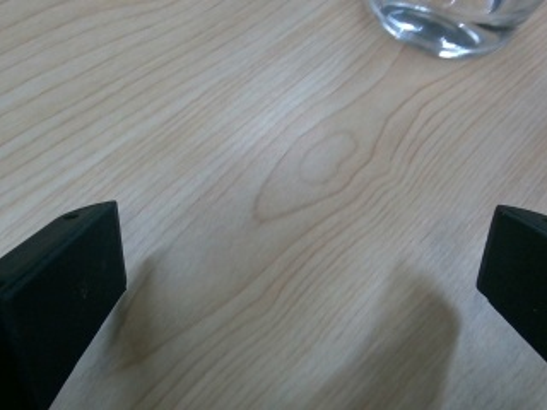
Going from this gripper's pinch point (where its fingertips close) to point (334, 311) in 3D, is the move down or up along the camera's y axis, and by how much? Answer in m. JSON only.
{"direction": "down", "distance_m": 0.023}

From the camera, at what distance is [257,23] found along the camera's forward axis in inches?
5.75

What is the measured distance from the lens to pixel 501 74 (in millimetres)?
145

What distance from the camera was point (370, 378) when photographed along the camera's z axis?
0.10 metres

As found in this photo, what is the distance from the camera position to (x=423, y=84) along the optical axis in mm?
140

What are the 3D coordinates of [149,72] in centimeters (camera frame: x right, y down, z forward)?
(-4.4, -4.7, 13.1)

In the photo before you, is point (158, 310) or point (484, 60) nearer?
point (158, 310)

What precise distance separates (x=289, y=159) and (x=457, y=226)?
0.06 m

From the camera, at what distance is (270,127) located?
12.5 cm

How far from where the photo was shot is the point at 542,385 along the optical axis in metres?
0.10

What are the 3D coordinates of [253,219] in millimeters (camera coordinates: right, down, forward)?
(-6, 4, 111)

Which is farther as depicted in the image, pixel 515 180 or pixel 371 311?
pixel 515 180

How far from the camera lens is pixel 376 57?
0.14m

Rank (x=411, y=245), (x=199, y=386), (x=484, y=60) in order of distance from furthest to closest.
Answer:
(x=484, y=60)
(x=411, y=245)
(x=199, y=386)

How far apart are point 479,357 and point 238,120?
3.94 inches

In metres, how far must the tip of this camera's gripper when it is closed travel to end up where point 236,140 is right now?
0.04

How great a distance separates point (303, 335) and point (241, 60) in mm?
98

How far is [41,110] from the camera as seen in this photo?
120 mm

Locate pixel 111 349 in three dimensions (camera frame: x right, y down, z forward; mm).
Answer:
(-41, 36, 92)

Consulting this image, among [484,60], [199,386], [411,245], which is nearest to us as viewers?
[199,386]

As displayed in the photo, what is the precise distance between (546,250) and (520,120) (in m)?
0.08

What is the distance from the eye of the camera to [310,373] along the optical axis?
0.09 m

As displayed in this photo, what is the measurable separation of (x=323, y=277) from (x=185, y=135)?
63 millimetres

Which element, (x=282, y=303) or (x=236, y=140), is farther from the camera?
(x=236, y=140)

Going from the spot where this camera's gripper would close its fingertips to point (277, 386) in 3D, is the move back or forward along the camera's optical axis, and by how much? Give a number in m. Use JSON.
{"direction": "back", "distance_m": 0.021}

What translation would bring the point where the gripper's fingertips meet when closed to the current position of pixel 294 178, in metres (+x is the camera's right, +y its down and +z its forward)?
(-0.001, -0.015, 0.005)

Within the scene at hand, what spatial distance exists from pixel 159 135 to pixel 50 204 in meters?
0.04
